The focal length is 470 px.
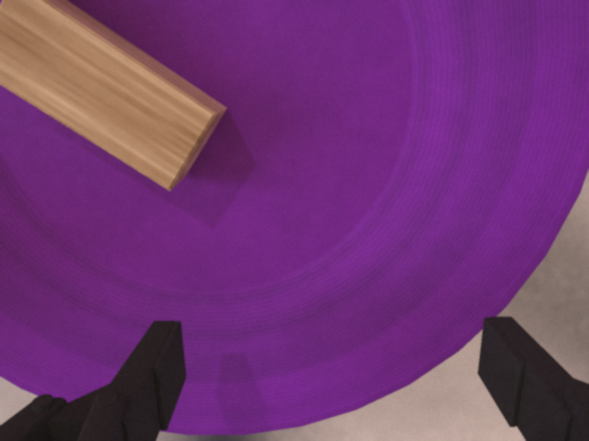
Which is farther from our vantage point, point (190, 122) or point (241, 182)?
point (241, 182)

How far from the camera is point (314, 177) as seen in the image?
17.2 cm

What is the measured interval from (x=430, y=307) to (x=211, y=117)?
10.3cm

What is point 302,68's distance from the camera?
0.16m

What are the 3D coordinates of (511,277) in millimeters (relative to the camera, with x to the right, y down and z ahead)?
(75, 20, 163)

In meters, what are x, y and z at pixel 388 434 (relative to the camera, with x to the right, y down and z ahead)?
(0.043, 0.098, 0.214)

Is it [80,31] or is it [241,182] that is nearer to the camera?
[80,31]

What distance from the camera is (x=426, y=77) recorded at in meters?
0.16

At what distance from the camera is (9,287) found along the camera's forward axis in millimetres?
181

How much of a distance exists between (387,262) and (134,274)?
0.328 ft

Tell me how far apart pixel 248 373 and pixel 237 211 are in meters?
0.07

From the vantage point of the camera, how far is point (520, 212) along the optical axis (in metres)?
0.16

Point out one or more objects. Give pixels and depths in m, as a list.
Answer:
- block (104, 87): 0.144 m
- plate (299, 202): 0.176 m

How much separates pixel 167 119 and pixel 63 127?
0.05 metres

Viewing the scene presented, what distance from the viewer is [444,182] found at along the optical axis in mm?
166

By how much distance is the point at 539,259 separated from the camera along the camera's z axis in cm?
16.0

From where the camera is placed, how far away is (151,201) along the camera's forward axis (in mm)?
178
